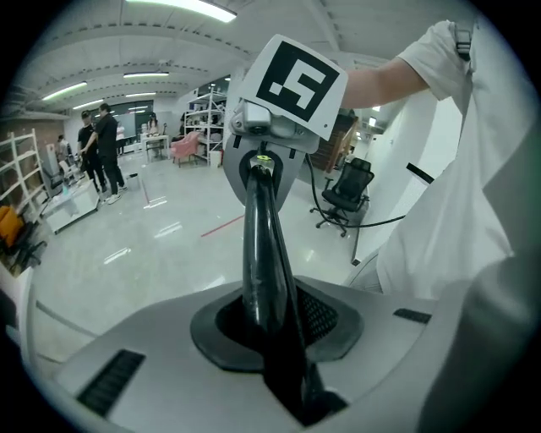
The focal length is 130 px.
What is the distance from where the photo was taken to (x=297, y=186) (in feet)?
8.339

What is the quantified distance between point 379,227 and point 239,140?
1.471 metres

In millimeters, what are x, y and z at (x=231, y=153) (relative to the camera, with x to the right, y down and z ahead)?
(-48, -71, 135)

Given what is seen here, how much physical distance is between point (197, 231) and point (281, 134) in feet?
4.868

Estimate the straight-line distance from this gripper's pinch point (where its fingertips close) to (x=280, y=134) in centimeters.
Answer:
13.8

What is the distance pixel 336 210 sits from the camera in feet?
6.176

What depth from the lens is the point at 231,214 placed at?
1664 mm

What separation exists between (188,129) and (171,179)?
2777 mm

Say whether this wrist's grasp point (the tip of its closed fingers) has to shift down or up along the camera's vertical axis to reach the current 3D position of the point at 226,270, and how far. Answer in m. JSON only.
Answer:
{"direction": "down", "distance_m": 0.424}

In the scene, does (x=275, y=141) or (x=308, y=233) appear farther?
(x=308, y=233)

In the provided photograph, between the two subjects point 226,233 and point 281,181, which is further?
point 226,233

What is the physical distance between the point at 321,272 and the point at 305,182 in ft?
5.824

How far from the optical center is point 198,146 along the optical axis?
3083 mm

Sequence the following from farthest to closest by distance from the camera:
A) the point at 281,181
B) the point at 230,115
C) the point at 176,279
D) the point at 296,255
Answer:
the point at 230,115
the point at 296,255
the point at 176,279
the point at 281,181

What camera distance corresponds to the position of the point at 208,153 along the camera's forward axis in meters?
3.044

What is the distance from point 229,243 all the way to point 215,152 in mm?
2721

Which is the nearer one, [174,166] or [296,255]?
[296,255]

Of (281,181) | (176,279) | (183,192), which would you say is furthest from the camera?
(183,192)

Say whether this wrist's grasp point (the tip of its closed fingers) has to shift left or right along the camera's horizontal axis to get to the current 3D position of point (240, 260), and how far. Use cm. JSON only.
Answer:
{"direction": "left", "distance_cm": 31.0}

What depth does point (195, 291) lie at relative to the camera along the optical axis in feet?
2.661

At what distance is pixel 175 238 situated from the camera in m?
1.147

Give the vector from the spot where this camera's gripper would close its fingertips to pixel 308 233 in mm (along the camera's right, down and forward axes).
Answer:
(462, 190, 1512)

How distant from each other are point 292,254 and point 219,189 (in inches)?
66.55

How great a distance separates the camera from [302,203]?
2292 millimetres

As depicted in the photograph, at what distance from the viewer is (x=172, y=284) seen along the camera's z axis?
0.792 metres

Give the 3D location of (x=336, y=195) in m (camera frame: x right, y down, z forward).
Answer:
(0.911, -0.281, 1.729)

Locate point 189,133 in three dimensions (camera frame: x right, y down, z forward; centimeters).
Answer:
(-233.5, -231.1, 286.4)
